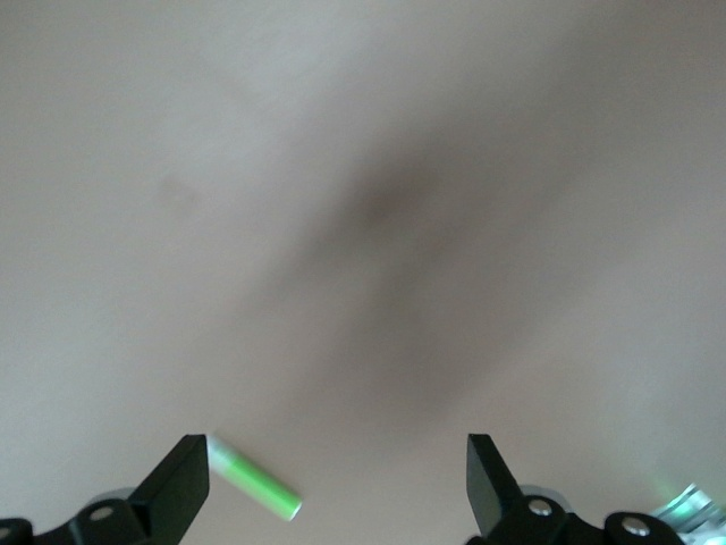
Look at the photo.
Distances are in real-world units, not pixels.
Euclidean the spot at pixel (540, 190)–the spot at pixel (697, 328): 22.3 centimetres
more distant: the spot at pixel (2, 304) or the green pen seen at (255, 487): The green pen seen at (255, 487)
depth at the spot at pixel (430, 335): 40.1 centimetres
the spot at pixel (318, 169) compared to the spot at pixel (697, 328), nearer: The spot at pixel (318, 169)
